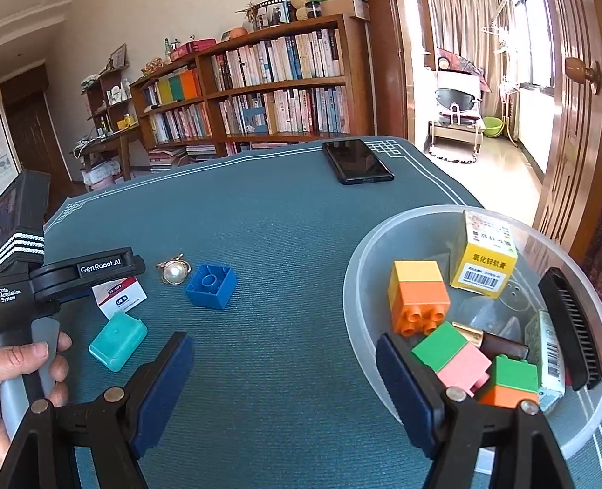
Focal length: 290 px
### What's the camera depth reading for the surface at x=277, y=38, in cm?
104.4 centimeters

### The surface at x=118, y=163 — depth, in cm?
245.3 centimeters

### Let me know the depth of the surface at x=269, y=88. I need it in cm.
117.1 centimeters

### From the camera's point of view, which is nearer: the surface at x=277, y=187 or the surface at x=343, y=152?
the surface at x=277, y=187

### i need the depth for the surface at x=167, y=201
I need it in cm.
40.8 centimeters

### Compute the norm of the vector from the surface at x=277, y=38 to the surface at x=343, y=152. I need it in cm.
99.3 centimeters

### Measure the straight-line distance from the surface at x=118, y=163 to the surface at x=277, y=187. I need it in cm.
287.5 centimeters

